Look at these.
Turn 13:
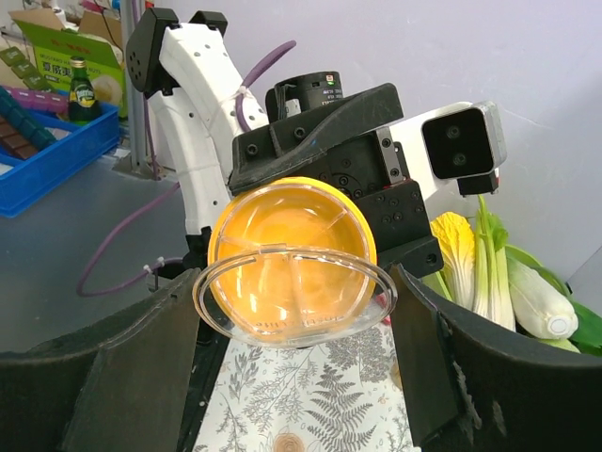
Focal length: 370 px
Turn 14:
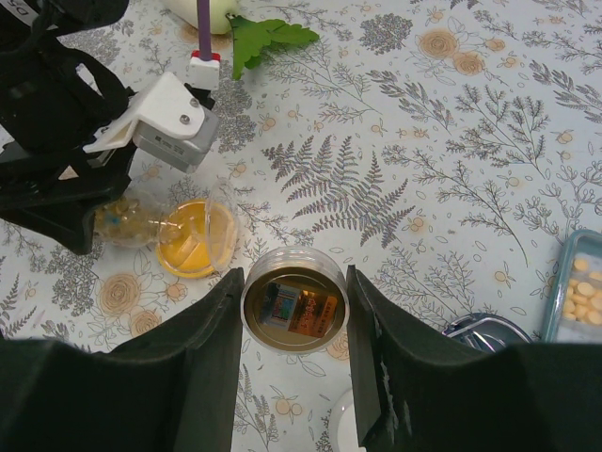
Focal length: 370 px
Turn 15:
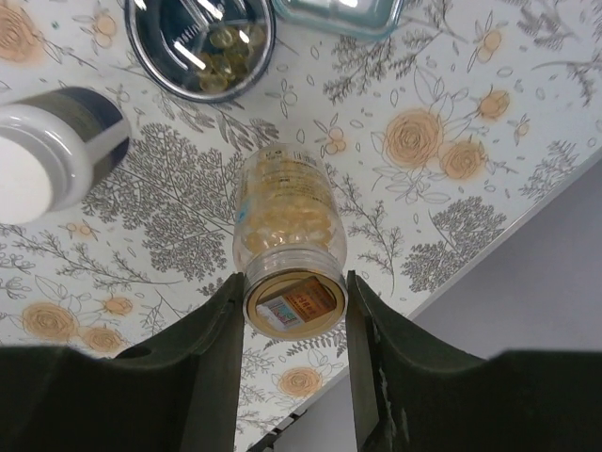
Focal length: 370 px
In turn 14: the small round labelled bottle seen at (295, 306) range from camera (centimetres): 13.2
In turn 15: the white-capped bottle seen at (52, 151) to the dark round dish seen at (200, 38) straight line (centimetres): 9.5
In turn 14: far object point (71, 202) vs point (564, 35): point (564, 35)
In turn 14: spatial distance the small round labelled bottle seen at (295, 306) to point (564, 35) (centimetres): 43.4
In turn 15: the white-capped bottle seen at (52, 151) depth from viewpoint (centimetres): 15.0
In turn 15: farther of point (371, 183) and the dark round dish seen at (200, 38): point (371, 183)
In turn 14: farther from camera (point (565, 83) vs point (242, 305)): point (565, 83)
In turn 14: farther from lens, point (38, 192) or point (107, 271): point (107, 271)
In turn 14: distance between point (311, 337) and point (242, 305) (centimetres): 2.9
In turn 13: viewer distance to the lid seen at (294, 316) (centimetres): 16.9
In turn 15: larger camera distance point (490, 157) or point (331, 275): point (490, 157)
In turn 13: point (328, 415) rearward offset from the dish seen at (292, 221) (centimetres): 33.5
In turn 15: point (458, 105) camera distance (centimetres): 23.6
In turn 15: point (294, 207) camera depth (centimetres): 14.6
